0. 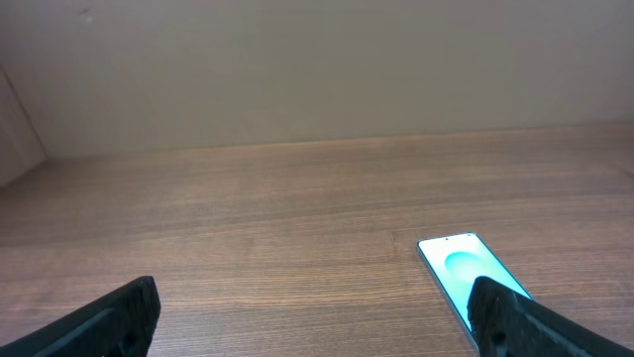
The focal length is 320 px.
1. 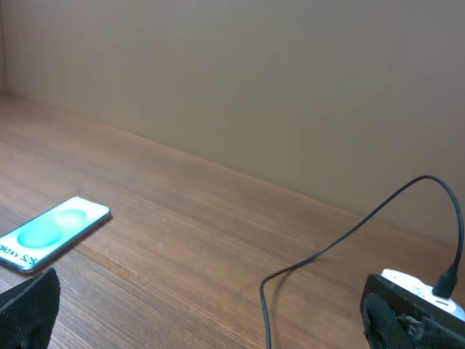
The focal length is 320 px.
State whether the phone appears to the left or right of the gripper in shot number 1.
Left.
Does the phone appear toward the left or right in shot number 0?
Right.
